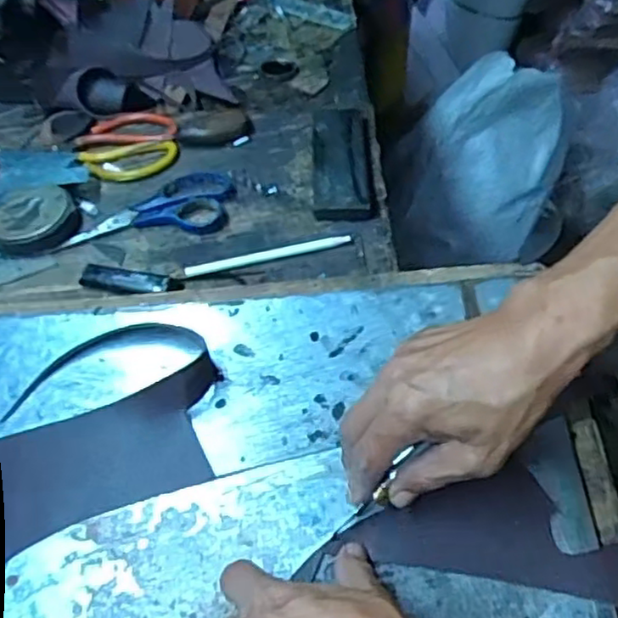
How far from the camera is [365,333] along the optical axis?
0.478 metres

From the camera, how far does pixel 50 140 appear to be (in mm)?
682

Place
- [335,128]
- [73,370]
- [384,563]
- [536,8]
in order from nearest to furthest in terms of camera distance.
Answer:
[384,563], [73,370], [335,128], [536,8]

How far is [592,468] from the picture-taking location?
412 millimetres

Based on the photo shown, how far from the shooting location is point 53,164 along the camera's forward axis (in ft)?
2.101

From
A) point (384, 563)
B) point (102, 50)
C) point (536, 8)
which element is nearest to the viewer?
point (384, 563)

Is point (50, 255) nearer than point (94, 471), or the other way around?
point (94, 471)

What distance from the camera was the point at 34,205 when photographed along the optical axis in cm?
59.6

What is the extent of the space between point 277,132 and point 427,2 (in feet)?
5.388

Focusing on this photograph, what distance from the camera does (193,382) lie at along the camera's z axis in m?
0.466

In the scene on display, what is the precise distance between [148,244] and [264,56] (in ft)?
1.066

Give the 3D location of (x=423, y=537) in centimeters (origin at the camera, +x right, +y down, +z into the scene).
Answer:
(6.8, 13.7, 39.3)

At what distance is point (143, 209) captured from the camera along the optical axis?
603 millimetres

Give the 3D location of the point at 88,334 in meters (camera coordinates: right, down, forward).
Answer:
(-0.168, 0.019, 0.504)

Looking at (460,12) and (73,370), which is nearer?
(73,370)

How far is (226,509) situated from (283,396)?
0.086 m

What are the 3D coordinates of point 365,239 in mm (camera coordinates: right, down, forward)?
(49, -60, 573)

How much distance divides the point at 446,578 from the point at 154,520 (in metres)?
0.182

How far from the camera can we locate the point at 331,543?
1.299ft

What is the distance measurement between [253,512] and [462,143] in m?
0.891

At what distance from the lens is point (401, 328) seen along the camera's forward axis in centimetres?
47.6

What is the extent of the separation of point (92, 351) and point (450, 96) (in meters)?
0.805

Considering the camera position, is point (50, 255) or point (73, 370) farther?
point (50, 255)
